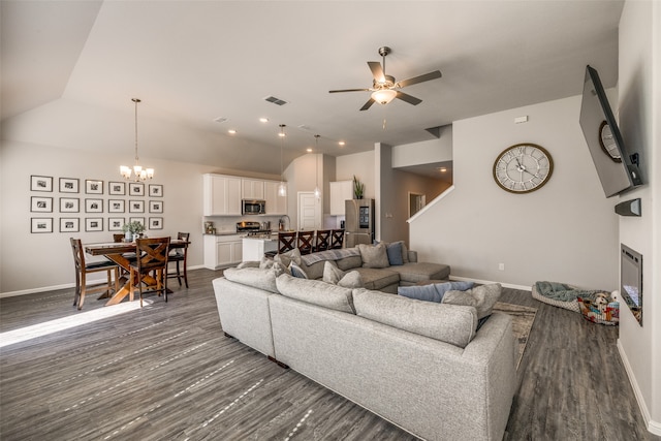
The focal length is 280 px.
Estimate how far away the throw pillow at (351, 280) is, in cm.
226.0
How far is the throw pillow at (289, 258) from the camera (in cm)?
364.6
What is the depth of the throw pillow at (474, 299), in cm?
173.5
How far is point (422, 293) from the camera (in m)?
1.917
